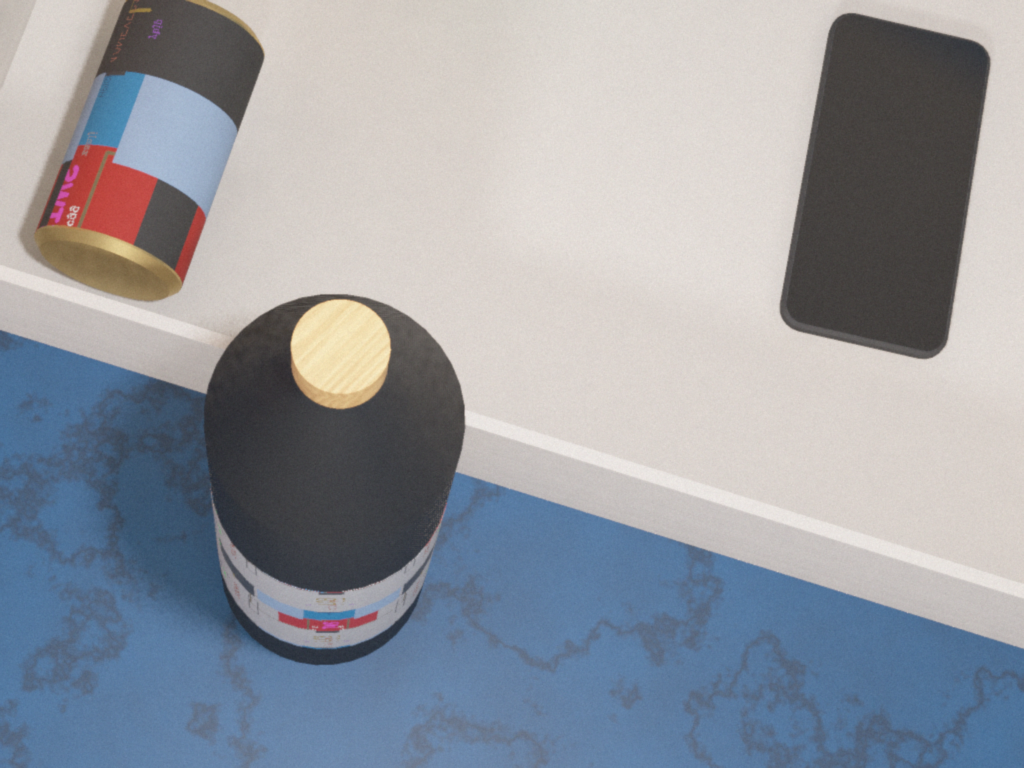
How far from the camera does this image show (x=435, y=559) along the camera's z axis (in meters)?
1.004

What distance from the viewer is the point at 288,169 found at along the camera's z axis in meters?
1.046

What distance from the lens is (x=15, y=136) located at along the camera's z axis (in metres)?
1.038

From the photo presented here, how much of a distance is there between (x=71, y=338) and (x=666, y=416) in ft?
0.863

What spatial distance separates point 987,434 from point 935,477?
3.2 centimetres

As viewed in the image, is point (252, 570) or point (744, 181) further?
point (744, 181)

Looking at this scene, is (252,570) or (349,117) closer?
(252,570)

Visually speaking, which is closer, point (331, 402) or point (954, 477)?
point (331, 402)

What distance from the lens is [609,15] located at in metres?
1.084

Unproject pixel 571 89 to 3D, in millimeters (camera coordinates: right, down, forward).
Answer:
(28, -136, 1071)

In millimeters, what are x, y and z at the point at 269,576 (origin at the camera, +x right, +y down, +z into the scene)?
(-88, 70, 838)

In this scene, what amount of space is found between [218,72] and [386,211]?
103 mm

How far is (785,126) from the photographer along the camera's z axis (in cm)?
107.6

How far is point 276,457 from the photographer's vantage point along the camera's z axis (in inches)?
29.22

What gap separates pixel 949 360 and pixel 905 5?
17.7cm

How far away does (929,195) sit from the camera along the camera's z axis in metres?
1.064

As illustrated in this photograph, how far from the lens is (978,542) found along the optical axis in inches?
40.42
